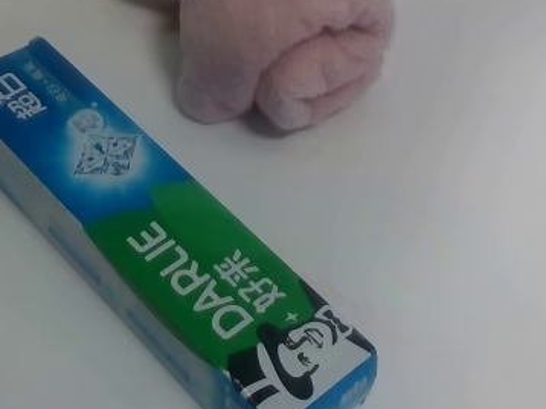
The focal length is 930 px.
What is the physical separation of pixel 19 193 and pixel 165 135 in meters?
0.091

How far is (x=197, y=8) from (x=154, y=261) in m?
0.147

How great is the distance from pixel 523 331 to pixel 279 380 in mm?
138

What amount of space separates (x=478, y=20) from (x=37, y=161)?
29.6 cm

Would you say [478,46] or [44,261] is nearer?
[44,261]

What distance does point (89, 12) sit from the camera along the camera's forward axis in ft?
1.813

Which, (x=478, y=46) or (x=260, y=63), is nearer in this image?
(x=260, y=63)

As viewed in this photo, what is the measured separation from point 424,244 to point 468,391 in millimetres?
81

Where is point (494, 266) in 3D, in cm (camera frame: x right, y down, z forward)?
(10.8, 3.0, 46.4)

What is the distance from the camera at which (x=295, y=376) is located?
0.364 meters

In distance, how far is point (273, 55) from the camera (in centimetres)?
45.1

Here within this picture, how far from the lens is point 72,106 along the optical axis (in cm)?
44.0

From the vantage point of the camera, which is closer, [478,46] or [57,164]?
[57,164]

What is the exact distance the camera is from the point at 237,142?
497 mm

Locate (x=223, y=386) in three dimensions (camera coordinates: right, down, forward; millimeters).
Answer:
(-20, 73, 367)

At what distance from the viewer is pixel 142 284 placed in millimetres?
383

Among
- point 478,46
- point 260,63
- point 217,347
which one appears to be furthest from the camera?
point 478,46

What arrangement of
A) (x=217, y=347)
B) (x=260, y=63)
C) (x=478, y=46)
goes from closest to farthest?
1. (x=217, y=347)
2. (x=260, y=63)
3. (x=478, y=46)

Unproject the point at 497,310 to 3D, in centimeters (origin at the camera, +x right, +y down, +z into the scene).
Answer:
(10.5, 5.0, 44.7)

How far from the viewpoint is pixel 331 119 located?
51.6cm

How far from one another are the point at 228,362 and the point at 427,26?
11.42 inches

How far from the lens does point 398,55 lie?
0.555m

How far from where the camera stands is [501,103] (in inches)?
21.16
